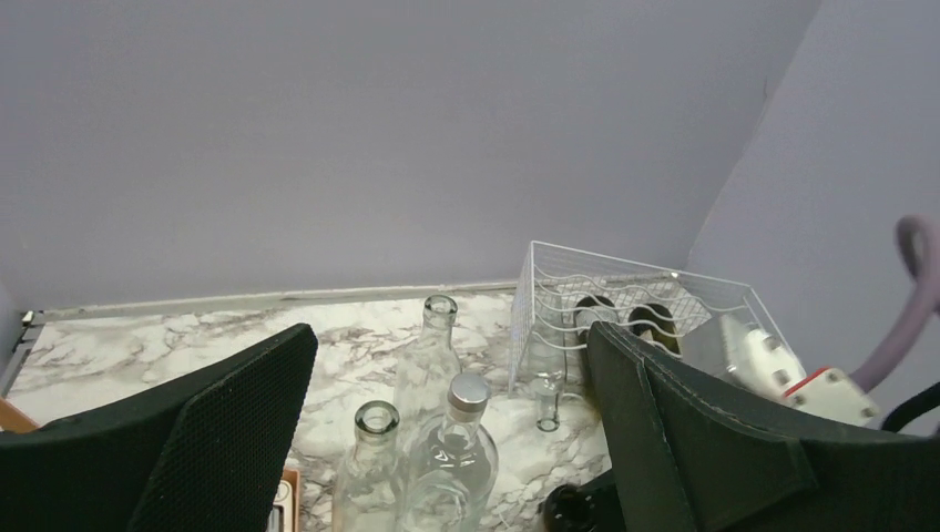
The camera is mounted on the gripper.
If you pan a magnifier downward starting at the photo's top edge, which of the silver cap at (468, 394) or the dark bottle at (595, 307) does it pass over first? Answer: the dark bottle
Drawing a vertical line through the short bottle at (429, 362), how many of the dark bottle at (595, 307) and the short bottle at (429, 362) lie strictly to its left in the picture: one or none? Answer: none
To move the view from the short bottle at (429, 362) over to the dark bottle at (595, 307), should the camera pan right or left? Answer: right
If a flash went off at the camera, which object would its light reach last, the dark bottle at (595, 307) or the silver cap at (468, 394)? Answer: the dark bottle
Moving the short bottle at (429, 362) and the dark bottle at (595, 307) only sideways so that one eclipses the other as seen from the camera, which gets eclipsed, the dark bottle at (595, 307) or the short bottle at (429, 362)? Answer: the dark bottle
